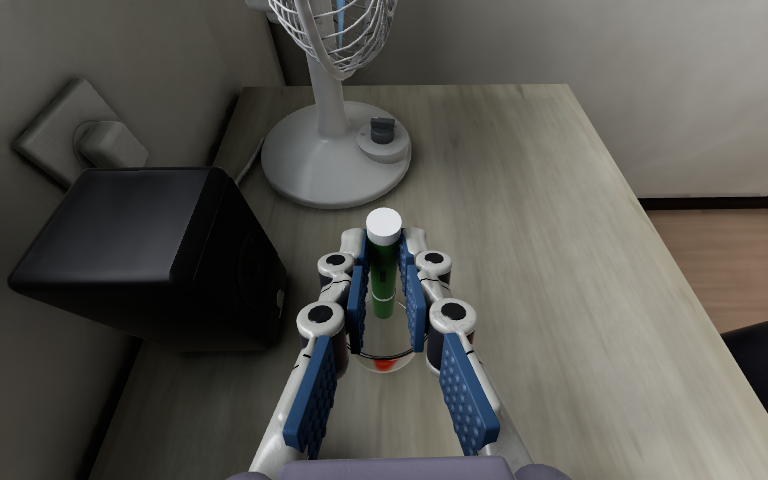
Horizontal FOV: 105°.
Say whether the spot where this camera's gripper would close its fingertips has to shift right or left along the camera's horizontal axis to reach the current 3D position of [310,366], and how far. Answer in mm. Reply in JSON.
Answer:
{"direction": "left", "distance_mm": 19}

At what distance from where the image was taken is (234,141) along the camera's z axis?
0.44 m

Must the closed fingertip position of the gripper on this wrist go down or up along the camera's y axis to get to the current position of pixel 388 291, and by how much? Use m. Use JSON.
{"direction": "down", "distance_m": 0.020}

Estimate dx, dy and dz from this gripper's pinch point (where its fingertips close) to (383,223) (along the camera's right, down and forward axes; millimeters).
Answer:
(-1, -20, -4)

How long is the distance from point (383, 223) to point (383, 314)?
107 millimetres

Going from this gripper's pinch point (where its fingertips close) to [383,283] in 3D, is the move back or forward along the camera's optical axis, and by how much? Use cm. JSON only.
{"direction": "forward", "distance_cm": 3.6}

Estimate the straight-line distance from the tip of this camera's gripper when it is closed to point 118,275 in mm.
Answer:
137

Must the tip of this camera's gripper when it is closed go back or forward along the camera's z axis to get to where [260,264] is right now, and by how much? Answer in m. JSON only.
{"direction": "forward", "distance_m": 0.106}

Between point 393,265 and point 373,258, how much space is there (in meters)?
0.01

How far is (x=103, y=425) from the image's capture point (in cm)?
26.5

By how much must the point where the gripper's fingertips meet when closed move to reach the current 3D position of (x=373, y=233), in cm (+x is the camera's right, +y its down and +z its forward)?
(-0.5, -1.5, -0.7)

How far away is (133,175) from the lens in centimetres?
18.9

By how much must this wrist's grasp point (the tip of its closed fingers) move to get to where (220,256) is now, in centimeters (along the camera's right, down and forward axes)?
(-10.1, -0.2, 4.5)

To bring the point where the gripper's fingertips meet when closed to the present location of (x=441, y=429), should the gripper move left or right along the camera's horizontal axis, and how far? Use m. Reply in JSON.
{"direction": "right", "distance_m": 0.048}

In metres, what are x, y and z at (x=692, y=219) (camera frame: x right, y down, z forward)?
(1.331, -0.088, 1.286)

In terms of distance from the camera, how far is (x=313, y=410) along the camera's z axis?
7.1 centimetres

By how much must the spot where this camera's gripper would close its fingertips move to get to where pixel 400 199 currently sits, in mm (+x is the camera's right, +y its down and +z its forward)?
(21, -65, 246)

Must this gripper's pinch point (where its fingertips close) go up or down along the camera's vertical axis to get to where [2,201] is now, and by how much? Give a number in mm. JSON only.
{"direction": "up", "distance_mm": 38}

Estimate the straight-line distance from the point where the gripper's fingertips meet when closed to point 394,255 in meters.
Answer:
0.01
